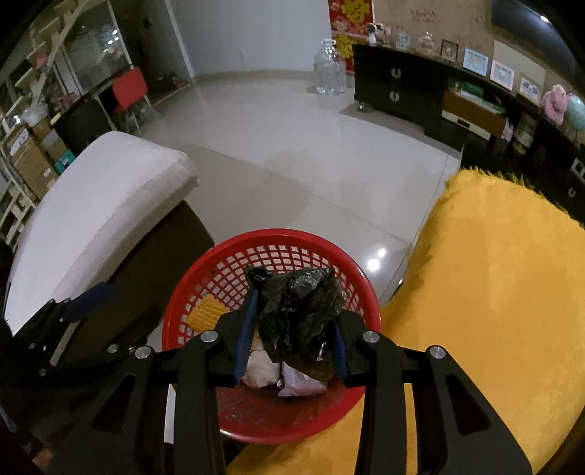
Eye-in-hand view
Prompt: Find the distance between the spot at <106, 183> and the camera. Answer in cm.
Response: 35.0 centimetres

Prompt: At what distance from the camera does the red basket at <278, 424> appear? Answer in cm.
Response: 14.5 centimetres

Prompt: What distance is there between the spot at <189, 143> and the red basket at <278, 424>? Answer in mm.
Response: 1550 millimetres

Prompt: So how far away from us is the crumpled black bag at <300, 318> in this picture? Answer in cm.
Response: 9.0 centimetres

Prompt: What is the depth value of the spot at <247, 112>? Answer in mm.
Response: 1369 millimetres

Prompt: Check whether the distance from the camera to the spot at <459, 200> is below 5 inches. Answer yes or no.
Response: no

